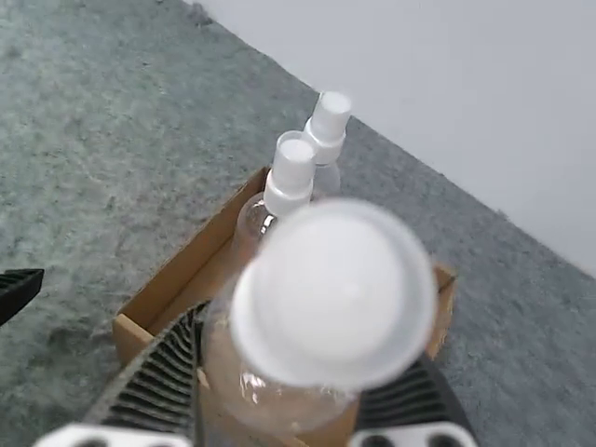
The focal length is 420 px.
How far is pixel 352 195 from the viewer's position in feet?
1.278

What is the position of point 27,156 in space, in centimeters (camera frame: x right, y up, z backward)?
(-20.8, 5.0, -31.2)

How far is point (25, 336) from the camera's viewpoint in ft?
0.777

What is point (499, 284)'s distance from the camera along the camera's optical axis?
14.71 inches

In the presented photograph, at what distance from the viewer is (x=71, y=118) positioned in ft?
1.139

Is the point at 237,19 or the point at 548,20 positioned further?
the point at 237,19

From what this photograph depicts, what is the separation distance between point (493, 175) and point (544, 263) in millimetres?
98

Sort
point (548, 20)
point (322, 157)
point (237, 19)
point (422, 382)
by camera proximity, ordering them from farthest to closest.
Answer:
point (237, 19), point (548, 20), point (322, 157), point (422, 382)

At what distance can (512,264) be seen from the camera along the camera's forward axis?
0.395m

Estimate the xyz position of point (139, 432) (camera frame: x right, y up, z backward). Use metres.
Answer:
(-0.028, -0.035, -0.071)

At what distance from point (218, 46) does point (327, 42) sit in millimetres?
127

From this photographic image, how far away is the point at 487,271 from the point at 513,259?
0.040m

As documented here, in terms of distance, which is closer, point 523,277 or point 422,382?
point 422,382

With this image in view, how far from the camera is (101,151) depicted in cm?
33.6

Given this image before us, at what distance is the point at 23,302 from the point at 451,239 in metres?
0.334

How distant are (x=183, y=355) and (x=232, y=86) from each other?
389mm

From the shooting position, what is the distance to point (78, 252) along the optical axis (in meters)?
0.277

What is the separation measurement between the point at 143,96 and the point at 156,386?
1.190 ft

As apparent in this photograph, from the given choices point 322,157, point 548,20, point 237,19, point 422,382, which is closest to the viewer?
point 422,382

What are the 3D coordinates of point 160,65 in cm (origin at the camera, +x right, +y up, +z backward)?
(-14.8, 16.0, -42.5)

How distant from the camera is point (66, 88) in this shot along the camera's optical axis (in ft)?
1.207

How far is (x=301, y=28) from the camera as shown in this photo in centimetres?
44.9
